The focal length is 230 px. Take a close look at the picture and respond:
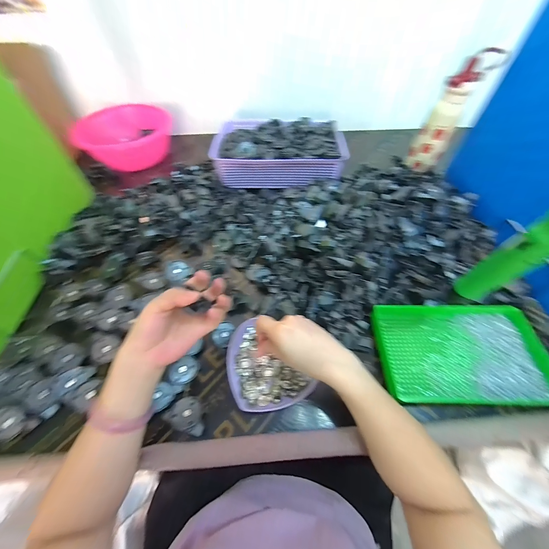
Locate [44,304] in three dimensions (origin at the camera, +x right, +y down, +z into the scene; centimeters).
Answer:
(-42.8, 5.6, 43.5)

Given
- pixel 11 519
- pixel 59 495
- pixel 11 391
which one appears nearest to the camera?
pixel 59 495

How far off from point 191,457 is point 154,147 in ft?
2.49

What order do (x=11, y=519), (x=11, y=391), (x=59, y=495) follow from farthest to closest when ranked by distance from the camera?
(x=11, y=519) > (x=11, y=391) > (x=59, y=495)

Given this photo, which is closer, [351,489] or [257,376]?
[257,376]

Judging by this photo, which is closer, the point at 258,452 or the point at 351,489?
the point at 258,452

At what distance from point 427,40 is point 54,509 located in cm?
106.9

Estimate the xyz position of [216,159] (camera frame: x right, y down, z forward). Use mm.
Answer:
(-141, -278, 568)

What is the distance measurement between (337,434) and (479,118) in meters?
0.70

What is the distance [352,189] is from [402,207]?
106 millimetres

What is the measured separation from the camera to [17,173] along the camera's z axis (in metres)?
0.34

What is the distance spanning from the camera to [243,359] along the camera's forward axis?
386mm

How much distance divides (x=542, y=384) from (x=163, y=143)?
3.217ft

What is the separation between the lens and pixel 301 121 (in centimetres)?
66.8

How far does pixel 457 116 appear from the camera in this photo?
531 mm

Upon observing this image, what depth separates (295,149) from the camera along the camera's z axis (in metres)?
0.58

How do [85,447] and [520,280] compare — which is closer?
[85,447]

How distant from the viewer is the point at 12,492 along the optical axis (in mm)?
382

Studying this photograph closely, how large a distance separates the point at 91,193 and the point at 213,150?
328 millimetres

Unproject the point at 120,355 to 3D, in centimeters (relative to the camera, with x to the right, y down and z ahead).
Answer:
(-17.5, 9.2, 26.5)

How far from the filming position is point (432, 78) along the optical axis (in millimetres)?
605

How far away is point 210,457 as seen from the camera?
0.33 metres

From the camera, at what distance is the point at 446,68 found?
58.3 cm
